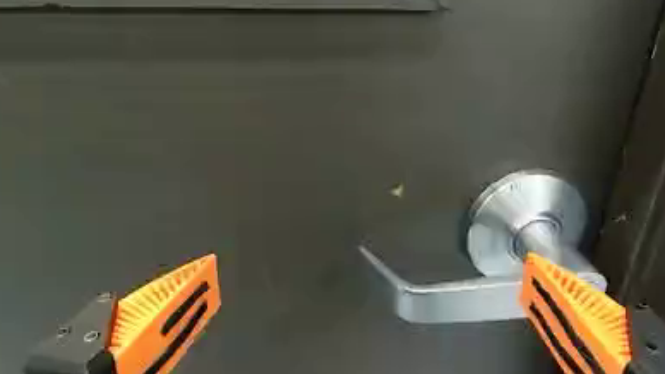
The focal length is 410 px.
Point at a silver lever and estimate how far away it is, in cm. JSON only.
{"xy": [528, 213], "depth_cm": 27.3}
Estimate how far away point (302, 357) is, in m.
0.314
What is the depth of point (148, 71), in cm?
22.0
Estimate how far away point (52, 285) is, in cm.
26.2
